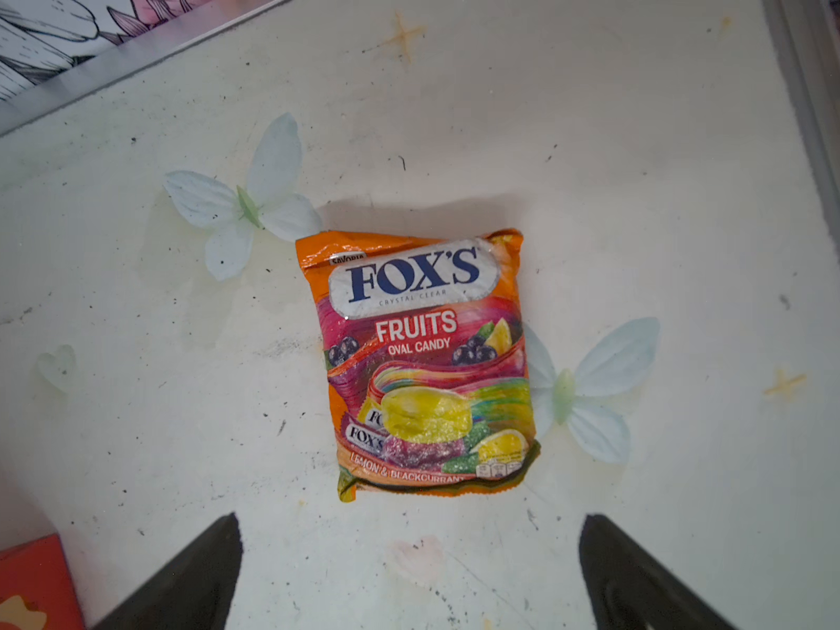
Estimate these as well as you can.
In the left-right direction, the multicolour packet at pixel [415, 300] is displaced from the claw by 5 mm right.
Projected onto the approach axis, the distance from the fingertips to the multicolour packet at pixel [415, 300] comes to 120 mm.
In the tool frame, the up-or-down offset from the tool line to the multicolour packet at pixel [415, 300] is 15 mm up.
